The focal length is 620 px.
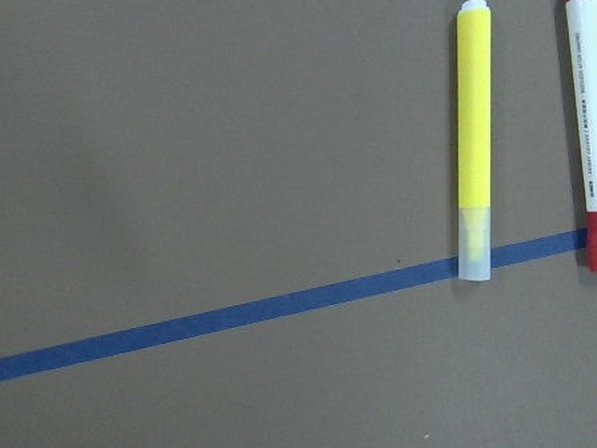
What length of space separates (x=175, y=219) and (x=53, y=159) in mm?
56

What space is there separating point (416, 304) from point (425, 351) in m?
0.024

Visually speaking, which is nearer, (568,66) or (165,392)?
(165,392)

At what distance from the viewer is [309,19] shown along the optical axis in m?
0.286

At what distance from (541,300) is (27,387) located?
24.7 centimetres

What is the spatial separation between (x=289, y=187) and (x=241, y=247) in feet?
0.116

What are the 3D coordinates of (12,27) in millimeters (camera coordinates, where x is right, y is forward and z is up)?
(-119, 265, 82)

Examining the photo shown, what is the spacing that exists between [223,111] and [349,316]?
11.2cm

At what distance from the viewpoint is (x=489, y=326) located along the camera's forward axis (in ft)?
1.004

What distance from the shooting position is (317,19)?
287 millimetres

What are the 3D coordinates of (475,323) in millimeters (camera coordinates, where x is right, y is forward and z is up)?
(88, 305, -50)

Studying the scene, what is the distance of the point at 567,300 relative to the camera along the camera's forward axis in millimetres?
312

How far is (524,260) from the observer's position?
30.8 centimetres

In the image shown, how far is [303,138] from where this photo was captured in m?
0.287

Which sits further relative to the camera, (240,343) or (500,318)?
(500,318)

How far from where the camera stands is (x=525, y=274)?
12.15 inches

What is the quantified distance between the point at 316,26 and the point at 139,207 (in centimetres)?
11.5

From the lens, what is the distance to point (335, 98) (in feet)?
0.950

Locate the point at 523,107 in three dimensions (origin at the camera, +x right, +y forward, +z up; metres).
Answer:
(0.112, 0.306, 0.058)

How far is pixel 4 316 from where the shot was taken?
0.268 m
